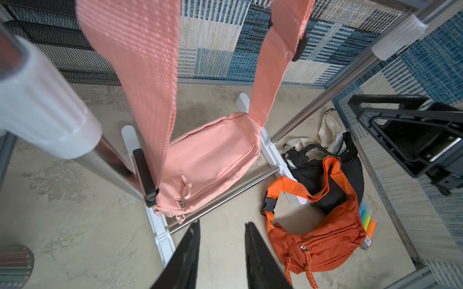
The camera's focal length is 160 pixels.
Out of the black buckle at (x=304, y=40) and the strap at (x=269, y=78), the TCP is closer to the black buckle.
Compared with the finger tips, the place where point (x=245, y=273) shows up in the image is lower.
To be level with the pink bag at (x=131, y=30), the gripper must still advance 0.8 centimetres.
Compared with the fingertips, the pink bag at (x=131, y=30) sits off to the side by 3.4 centimetres to the left.
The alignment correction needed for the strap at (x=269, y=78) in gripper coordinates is 5.8 centimetres to the right and 6.1 centimetres up.
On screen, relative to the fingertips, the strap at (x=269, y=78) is higher.
